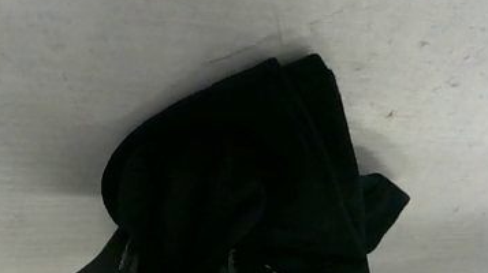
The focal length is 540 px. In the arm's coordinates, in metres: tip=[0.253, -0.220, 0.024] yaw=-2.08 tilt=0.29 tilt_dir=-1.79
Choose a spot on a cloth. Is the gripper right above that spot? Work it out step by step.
Cloth: at (246, 165)
Going straight down, the gripper lands at: (180, 189)
Offset right in the image ≈ 0.015 m
Offset up in the image ≈ 0.020 m
Image right, in the arm's axes = (cos(yaw), sin(yaw)) = (cos(-2.08), sin(-2.08)) = (-0.487, -0.873)
Image up, in the arm's axes = (-sin(yaw), cos(yaw)) = (0.873, -0.487)
Move = offset right × image right + offset up × image up = 0.015 × (-0.487, -0.873) + 0.020 × (0.873, -0.487) = (0.010, -0.023) m
Goal = tip + move = (0.253, -0.220) + (0.010, -0.023) = (0.263, -0.243) m
Length of the move = √(0.010² + (-0.023)²) = 0.025 m
Lined up (within 0.02 m)? 0.025 ≥ 0.02, so no
